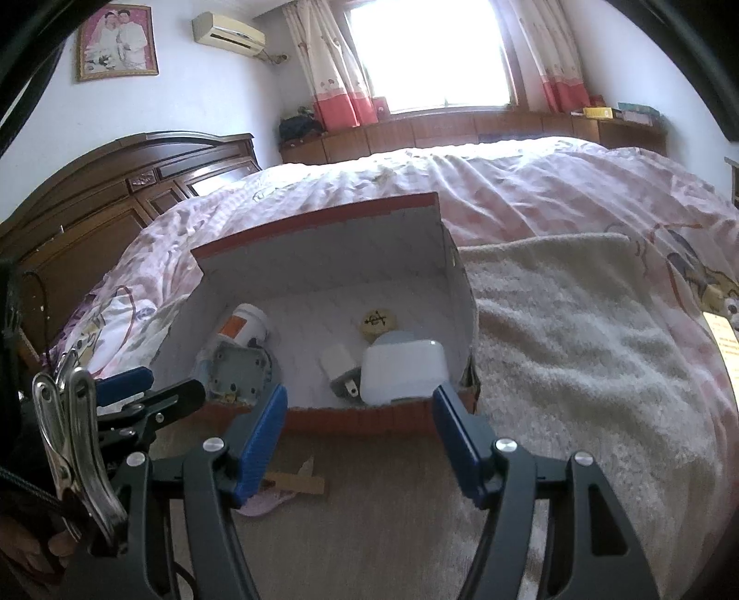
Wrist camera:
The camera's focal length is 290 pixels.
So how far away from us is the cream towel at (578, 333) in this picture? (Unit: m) 0.179
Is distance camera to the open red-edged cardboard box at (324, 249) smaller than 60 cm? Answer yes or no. Yes
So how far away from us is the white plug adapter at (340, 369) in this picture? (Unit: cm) 19.0
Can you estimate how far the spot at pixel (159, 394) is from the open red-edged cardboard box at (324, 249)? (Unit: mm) 199
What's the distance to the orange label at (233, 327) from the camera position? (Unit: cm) 23.5
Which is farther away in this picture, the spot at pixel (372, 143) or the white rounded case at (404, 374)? spot at pixel (372, 143)
